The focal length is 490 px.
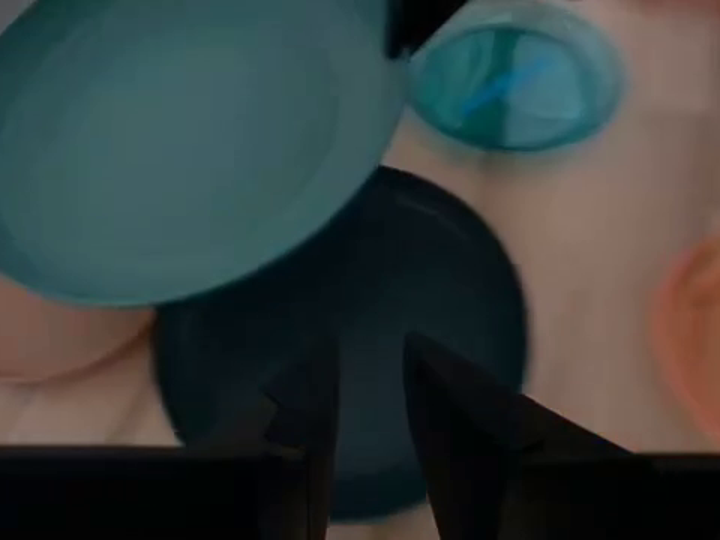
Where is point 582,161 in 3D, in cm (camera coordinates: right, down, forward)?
(14.5, -7.1, 32.5)

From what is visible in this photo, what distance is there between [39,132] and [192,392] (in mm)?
160

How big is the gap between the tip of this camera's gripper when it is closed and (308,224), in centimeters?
10.6

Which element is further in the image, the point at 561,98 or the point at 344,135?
the point at 561,98

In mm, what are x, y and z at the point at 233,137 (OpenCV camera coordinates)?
(-61, -64, 232)

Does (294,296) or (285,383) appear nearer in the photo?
(285,383)

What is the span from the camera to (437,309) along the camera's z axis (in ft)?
0.881

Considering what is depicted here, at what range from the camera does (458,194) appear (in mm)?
318

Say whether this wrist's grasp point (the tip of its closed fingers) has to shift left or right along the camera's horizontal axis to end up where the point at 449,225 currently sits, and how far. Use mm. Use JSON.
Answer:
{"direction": "right", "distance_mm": 47}

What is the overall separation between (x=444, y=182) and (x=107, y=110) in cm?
20.4

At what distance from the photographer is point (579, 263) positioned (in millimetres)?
291

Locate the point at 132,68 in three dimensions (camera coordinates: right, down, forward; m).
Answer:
(-0.121, -0.107, 0.251)

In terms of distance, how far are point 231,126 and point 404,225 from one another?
0.113m

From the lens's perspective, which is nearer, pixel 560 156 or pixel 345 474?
pixel 345 474

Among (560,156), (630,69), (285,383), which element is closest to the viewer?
(285,383)

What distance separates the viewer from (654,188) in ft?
1.029

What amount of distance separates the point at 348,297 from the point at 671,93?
274mm

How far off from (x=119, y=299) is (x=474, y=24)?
0.334 m

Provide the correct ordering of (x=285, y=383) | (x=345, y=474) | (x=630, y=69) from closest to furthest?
(x=285, y=383) → (x=345, y=474) → (x=630, y=69)

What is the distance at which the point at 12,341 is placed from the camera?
268mm

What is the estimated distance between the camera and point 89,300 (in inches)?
7.98

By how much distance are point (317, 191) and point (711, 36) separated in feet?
1.154

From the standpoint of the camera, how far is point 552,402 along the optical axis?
25.4 cm

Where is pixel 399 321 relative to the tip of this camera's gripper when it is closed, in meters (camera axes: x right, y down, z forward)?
(0.017, 0.008, 0.157)

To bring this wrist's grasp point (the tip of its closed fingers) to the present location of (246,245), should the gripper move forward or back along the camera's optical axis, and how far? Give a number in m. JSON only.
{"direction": "forward", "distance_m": 0.101}

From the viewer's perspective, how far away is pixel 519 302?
26.9cm

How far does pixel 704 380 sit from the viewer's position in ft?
0.842
